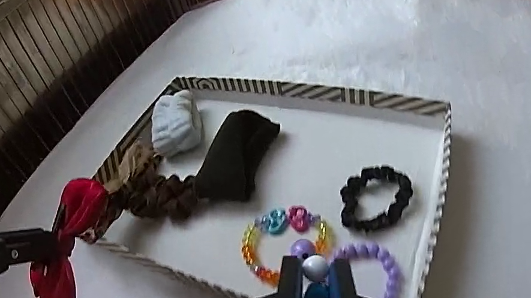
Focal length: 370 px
To place the red bow clip at the black scrunchie, the robot would have to move it horizontally to the right in the image.
The tray near column 333, row 133, compared to the red bow clip, appears on the right side in the image.
Judged by distance to the camera, the tray near column 333, row 133 versus the red bow clip is farther.
The vertical direction in the picture that takes the red bow clip to the tray near column 333, row 133 is up.
